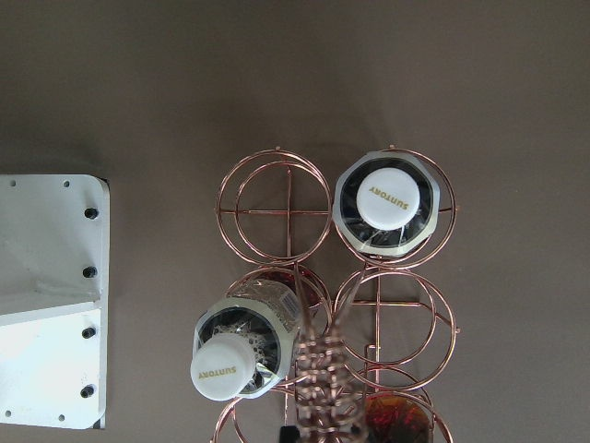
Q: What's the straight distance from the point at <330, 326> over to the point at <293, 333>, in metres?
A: 0.024 m
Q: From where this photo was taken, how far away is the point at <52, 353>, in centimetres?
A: 44.6 cm
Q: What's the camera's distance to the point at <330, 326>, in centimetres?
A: 27.4 cm
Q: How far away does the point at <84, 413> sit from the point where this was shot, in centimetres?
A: 44.3 cm
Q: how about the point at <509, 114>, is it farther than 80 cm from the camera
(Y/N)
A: N
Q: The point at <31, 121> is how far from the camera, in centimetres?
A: 46.0 cm
